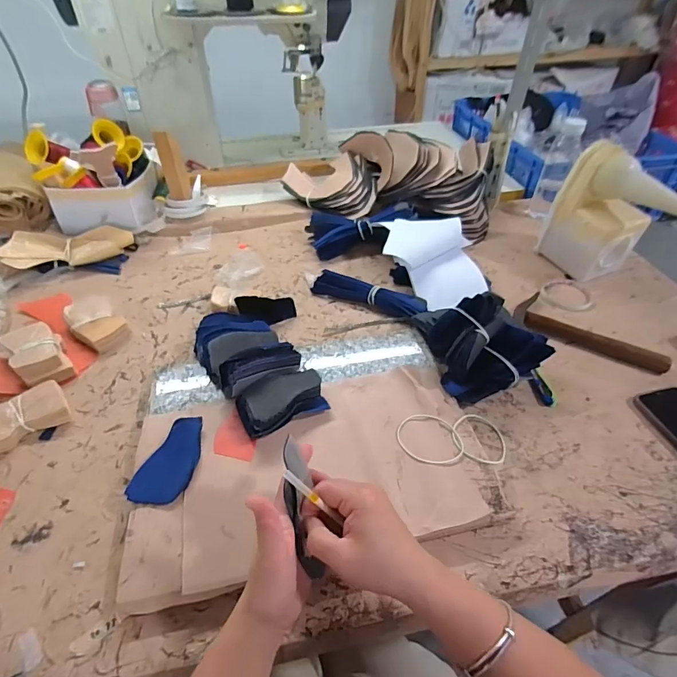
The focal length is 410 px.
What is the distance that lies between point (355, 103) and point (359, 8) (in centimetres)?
41.6

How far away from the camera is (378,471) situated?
1.526ft

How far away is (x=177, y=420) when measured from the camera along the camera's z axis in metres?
0.508

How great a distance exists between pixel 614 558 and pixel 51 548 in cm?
58.3

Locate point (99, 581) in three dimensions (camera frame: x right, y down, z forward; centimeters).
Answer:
(-23.6, 24.0, 40.5)

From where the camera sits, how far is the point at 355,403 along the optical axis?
0.534 m

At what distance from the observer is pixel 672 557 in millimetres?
425

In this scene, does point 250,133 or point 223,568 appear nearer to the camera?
point 223,568

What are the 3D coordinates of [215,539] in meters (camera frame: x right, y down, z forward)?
(-0.125, 0.203, 0.413)

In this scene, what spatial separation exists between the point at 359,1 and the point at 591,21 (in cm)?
115.9

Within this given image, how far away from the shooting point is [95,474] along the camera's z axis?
1.595 feet

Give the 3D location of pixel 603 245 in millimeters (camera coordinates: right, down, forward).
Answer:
(445, -156, 688)

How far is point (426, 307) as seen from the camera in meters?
0.686

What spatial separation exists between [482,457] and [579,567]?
13.6cm

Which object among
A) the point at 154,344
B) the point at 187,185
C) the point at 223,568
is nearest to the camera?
the point at 223,568

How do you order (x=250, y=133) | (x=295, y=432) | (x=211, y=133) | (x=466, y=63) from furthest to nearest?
(x=466, y=63) > (x=250, y=133) > (x=211, y=133) > (x=295, y=432)

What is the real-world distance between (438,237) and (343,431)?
1.427ft

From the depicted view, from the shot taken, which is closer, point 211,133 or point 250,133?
point 211,133

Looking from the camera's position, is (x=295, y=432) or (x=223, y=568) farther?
(x=295, y=432)

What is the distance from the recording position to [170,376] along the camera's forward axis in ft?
1.867

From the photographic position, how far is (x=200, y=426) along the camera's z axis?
0.503m

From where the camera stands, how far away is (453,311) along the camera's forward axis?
1.869 feet

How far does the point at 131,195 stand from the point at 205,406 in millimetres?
505
